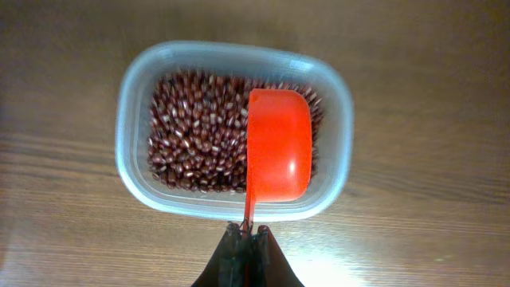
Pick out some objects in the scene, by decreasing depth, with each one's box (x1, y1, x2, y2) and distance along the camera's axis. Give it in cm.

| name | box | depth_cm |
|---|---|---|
| dark red bean | [179, 178, 191, 189] | 19.5 |
| clear plastic container | [116, 41, 353, 222] | 19.2 |

